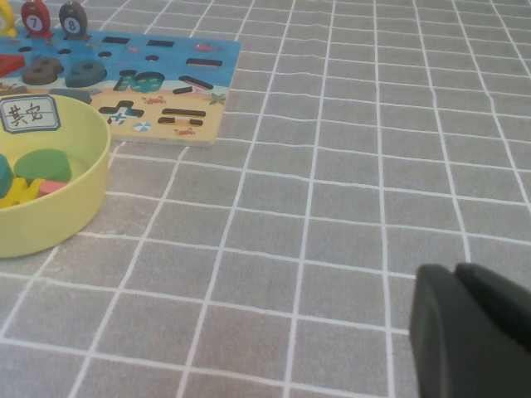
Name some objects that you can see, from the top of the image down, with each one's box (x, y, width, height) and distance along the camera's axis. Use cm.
- blue wooden puzzle board: [0, 28, 241, 118]; 43.3 cm
- yellow bowl: [0, 95, 110, 163]; 27.2 cm
- green toy block: [14, 149, 58, 36]; 33.3 cm
- yellow toy piece: [0, 177, 45, 32]; 31.4 cm
- red toy block: [38, 180, 29, 17]; 30.6 cm

